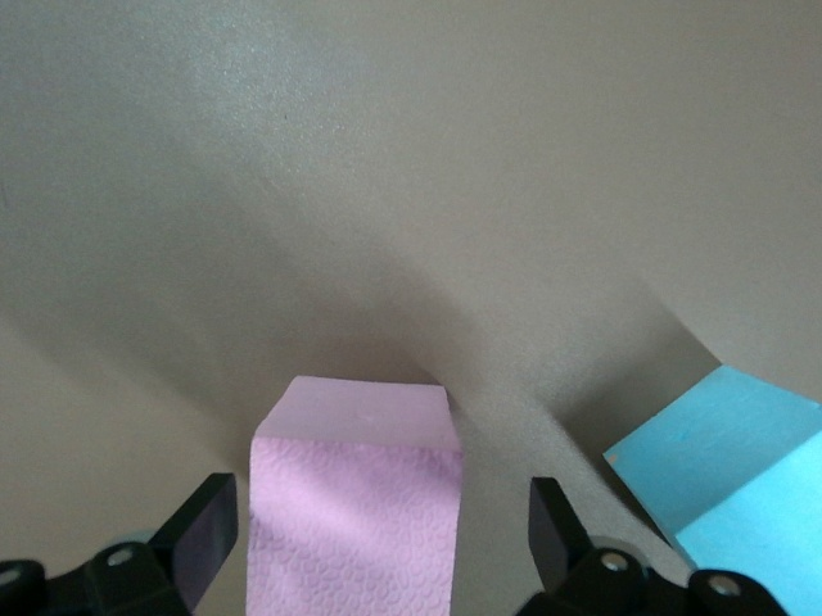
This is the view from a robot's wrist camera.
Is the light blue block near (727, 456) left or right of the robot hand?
Right.
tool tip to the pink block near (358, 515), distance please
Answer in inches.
1.2 in.
